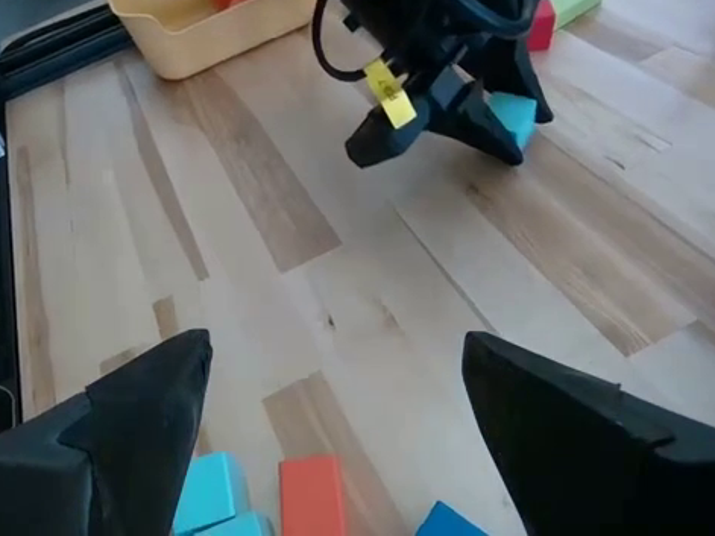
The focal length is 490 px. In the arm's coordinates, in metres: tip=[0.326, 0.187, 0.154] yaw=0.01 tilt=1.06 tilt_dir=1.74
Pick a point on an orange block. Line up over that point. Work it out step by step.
Orange block: at (311, 495)
Going straight down, the gripper lands at: (402, 511)
Gap right in the image ≈ -0.039 m
Gap up in the image ≈ 0.005 m
Image right, in the arm's axes = (cos(yaw), sin(yaw)) = (cos(0.01), sin(0.01)) = (1.000, 0.010)
Image up, in the arm's axes = (-sin(yaw), cos(yaw)) = (-0.010, 1.000)
Move = gap right × image right + gap up × image up = -0.039 × (1.000, 0.010) + 0.005 × (-0.010, 1.000) = (-0.039, 0.005) m
New position = tip + move = (0.326, 0.187) + (-0.039, 0.005) = (0.287, 0.192) m
Distance to move = √((-0.039)² + 0.005²) = 0.039 m
Lined up before the move (within 0.02 m)? 0.039 ≥ 0.02, so no
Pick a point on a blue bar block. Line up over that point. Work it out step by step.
Blue bar block: at (214, 500)
Going straight down, the gripper lands at: (402, 511)
Gap right in the image ≈ -0.081 m
Gap up in the image ≈ 0.002 m
Image right, in the arm's axes = (cos(yaw), sin(yaw)) = (cos(0.01), sin(0.01)) = (1.000, 0.010)
Image up, in the arm's axes = (-sin(yaw), cos(yaw)) = (-0.010, 1.000)
Move = gap right × image right + gap up × image up = -0.081 × (1.000, 0.010) + 0.002 × (-0.010, 1.000) = (-0.081, 0.001) m
New position = tip + move = (0.326, 0.187) + (-0.081, 0.001) = (0.245, 0.188) m
Distance to move = √((-0.081)² + 0.001²) = 0.081 m
Lined up before the move (within 0.02 m)? 0.081 ≥ 0.02, so no
